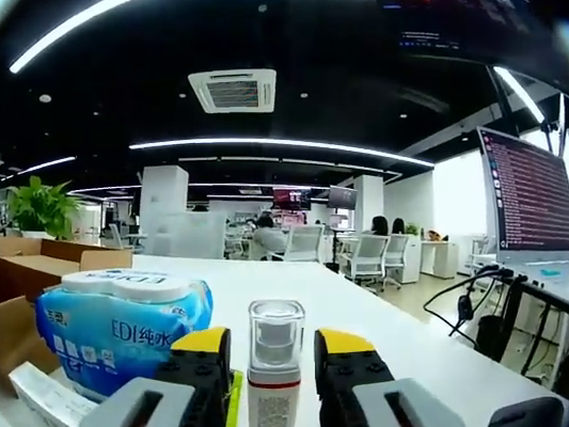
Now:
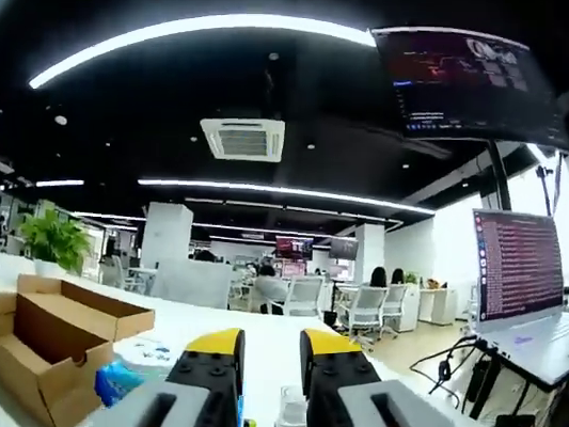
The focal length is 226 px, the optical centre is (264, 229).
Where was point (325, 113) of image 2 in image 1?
[317, 62]
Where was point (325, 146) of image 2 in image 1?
[318, 95]
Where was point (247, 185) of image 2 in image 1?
[240, 138]
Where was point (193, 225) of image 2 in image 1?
[189, 186]
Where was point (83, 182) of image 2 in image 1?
[75, 157]
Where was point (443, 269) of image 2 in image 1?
[443, 222]
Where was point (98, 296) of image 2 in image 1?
[78, 246]
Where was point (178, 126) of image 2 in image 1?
[166, 85]
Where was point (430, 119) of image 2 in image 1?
[425, 38]
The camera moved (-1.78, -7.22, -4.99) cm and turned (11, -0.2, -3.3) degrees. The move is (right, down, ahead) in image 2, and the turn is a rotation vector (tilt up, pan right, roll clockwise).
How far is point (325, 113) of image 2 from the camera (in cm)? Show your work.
Same point in image 1: (317, 62)
Lens distortion: too large to triangulate
Estimated depth ~ 234.6 cm
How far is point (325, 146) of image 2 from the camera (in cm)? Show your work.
Same point in image 1: (318, 95)
Lens distortion: too large to triangulate
Estimated depth ~ 298.5 cm
